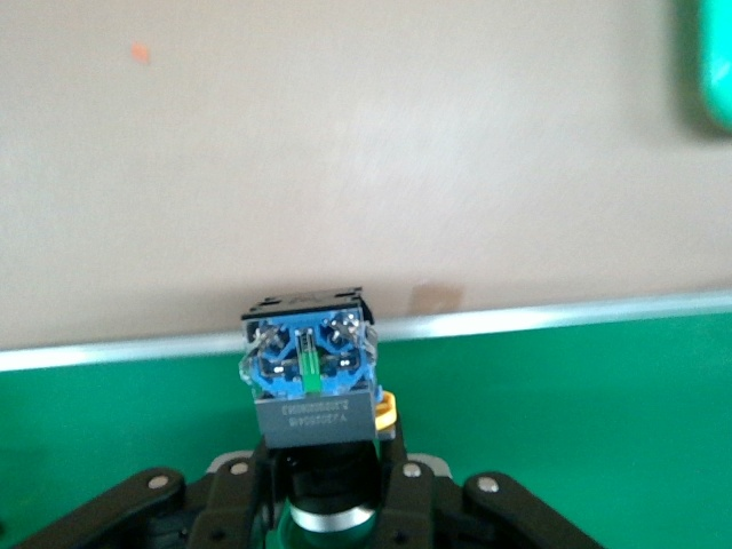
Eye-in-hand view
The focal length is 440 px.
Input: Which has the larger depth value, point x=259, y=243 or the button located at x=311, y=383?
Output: Point x=259, y=243
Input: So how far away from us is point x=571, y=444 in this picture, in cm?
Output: 19.3cm
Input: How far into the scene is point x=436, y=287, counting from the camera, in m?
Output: 0.255m
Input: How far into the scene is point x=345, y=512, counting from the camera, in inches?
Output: 5.0in
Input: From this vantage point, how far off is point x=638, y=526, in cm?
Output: 19.7cm
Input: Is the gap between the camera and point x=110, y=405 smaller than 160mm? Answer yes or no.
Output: No
